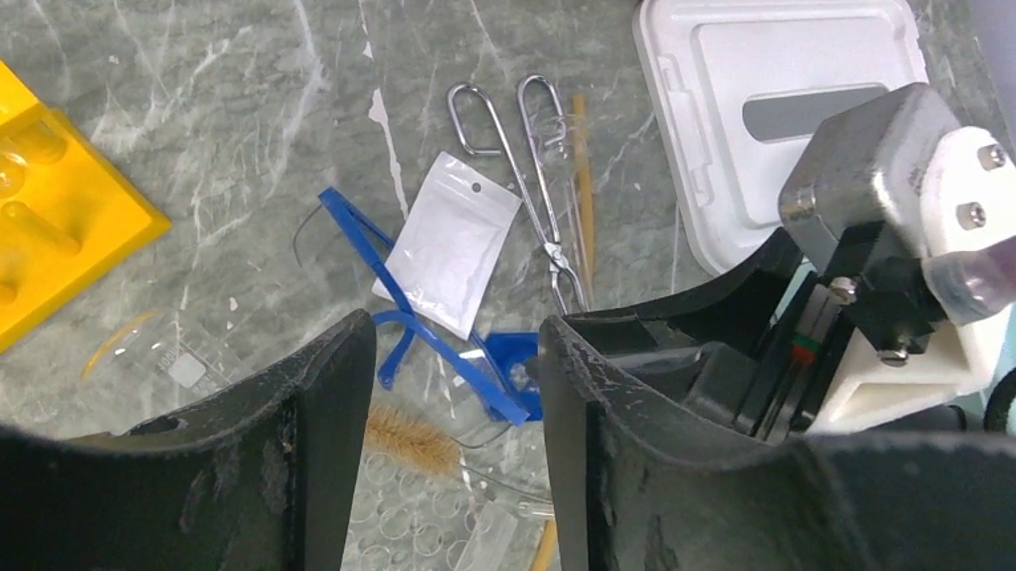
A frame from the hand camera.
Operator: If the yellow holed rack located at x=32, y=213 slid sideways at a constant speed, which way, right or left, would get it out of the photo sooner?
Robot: left
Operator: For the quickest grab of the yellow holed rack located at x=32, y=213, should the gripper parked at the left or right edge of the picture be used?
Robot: left
